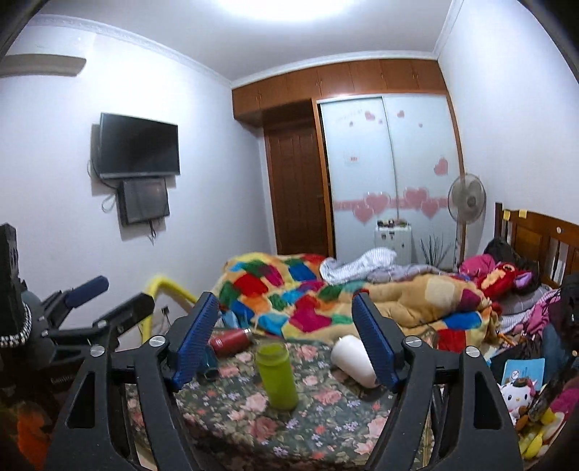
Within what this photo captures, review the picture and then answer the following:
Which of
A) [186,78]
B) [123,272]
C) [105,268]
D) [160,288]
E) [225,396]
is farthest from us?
[186,78]

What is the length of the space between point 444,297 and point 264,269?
2.928ft

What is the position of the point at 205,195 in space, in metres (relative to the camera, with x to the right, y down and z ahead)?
(-0.730, -0.424, 2.008)

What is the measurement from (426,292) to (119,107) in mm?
2048

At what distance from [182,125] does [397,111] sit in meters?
2.09

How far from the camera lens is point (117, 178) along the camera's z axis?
3.623 ft

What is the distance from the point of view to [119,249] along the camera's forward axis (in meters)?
1.18

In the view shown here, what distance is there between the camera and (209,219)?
207.7 cm

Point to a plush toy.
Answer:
[518,393]

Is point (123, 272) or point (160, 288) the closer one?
point (123, 272)

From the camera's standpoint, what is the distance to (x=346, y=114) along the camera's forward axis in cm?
202.8

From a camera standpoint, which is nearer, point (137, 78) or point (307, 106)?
point (137, 78)

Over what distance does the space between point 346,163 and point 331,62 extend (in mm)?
1217

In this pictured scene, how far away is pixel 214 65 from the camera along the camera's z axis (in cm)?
180.9

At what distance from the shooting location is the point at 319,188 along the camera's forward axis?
287.7 centimetres

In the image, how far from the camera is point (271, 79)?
2.17 m

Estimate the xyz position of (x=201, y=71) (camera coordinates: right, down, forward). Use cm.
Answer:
(-86.7, -179.2, 178.0)

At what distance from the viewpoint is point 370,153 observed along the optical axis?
6.692ft
